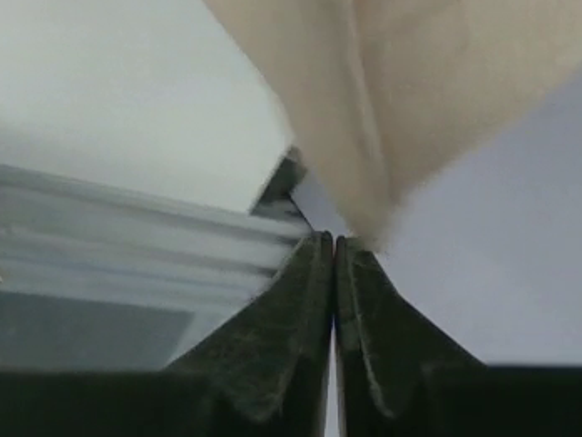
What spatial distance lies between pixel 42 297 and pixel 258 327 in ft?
1.33

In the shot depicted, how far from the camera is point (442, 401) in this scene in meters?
0.03

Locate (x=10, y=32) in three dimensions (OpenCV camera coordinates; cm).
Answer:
(-13.3, -8.9, 34.9)

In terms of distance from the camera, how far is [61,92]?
0.38 meters

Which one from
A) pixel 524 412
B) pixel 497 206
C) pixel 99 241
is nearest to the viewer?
pixel 524 412

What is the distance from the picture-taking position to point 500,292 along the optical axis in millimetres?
367

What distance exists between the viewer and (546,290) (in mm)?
345

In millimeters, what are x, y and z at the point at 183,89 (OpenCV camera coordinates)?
(-58, -71, 400)

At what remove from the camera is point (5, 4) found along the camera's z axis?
339mm

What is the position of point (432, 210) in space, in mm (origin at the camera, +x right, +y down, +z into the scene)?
(82, -5, 417)

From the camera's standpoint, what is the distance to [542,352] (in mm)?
341

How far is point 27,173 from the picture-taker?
405 mm

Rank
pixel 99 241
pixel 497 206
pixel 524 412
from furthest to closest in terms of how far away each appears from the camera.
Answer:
pixel 99 241 > pixel 497 206 > pixel 524 412

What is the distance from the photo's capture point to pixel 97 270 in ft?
1.54

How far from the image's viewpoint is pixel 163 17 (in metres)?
0.37

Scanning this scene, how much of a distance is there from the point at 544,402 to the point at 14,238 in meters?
0.43

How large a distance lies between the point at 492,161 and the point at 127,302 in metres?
0.26

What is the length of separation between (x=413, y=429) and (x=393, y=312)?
6.0cm

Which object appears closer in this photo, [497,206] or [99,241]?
[497,206]

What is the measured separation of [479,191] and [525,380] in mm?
370

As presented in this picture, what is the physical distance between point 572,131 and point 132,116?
0.23 m

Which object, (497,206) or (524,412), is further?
(497,206)

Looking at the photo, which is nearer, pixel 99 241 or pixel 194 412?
pixel 194 412
